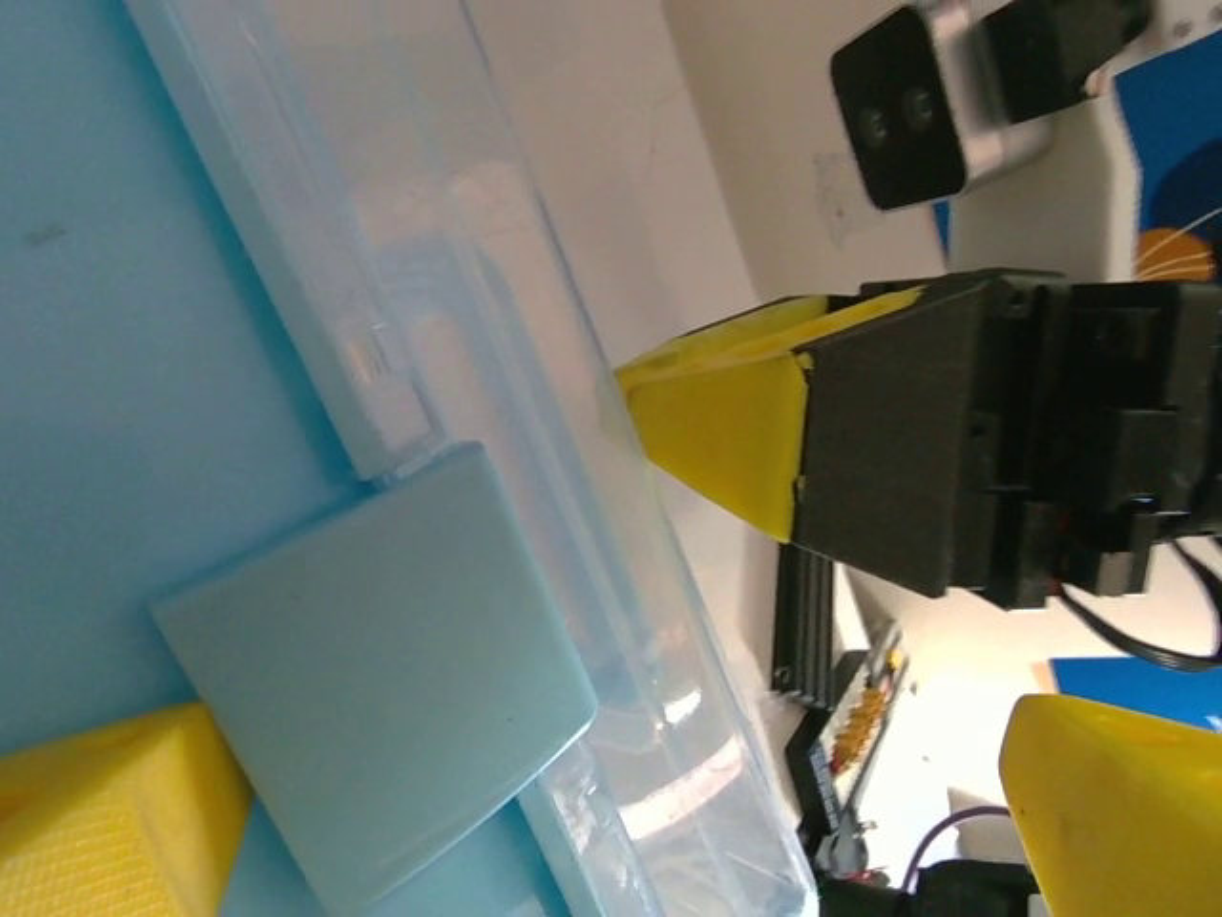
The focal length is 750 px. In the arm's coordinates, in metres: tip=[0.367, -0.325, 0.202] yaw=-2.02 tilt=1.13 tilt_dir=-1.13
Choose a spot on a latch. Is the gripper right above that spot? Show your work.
Latch: pixel (384, 669)
Where the gripper would land: (525, 735)
Gap right in the picture: about -0.017 m
Gap up in the picture: about 0.008 m
Picture right, in the arm's axes = (cos(yaw), sin(yaw)) = (cos(-2.02), sin(-2.02)) = (-0.434, -0.901)
Picture up, in the arm's axes = (-sin(yaw), cos(yaw)) = (0.901, -0.434)
Move = gap right * picture right + gap up * picture up = -0.017 * (-0.434, -0.901) + 0.008 * (0.901, -0.434) = (0.015, 0.012) m
Goal = tip + move = (0.367, -0.325) + (0.015, 0.012) = (0.382, -0.313) m
Length of the move = sqrt(0.015^2 + 0.012^2) = 0.019 m
Lined up (within 0.02 m)? 0.019 < 0.02, so yes
